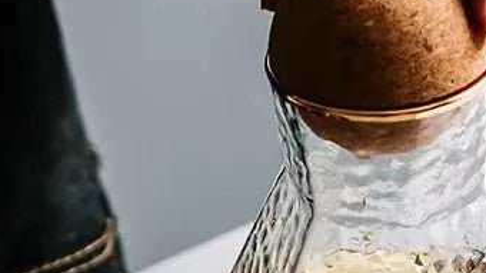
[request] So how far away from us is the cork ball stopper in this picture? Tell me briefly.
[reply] About 72.7 centimeters from the camera.
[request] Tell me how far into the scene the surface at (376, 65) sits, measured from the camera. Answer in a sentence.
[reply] I'd estimate 73.0 centimeters.
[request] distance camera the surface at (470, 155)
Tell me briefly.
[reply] Looks like 78.4 centimeters.
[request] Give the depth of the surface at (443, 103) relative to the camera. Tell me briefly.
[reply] Looks like 74.1 centimeters.
